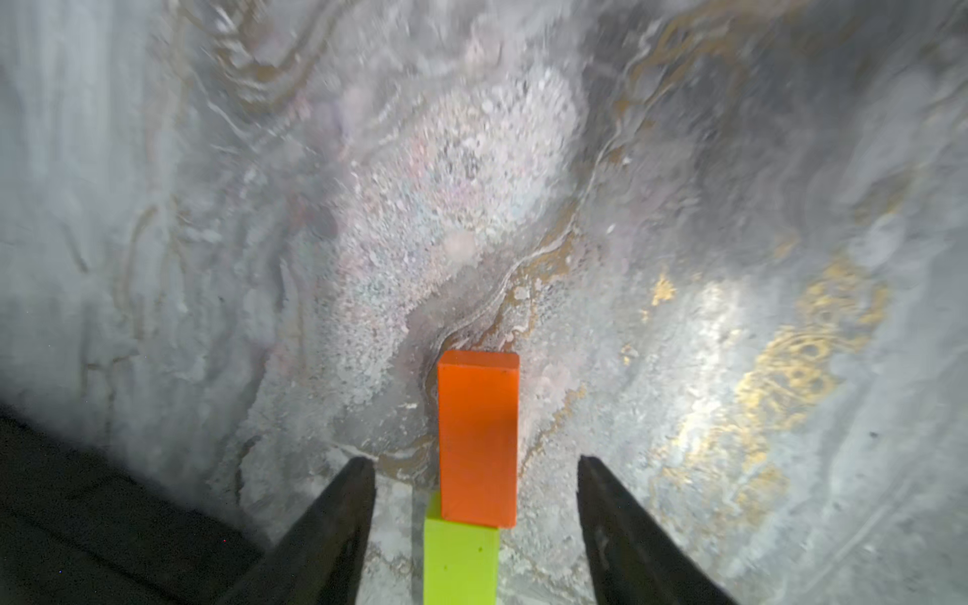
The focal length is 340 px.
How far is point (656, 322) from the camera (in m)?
0.12
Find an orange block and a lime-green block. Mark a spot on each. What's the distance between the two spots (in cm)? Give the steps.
Orange block: at (478, 437), depth ~ 12.4 cm
Lime-green block: at (460, 560), depth ~ 13.6 cm
Gap across the image ~ 5.2 cm
Depth gap = 13.6 - 12.4 = 1.2 cm
Straight-line distance = sqrt(gap across the image**2 + depth gap**2) = sqrt(5.2**2 + 1.2**2) = 5.3 cm
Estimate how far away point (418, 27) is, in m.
0.12
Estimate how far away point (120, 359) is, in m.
0.16
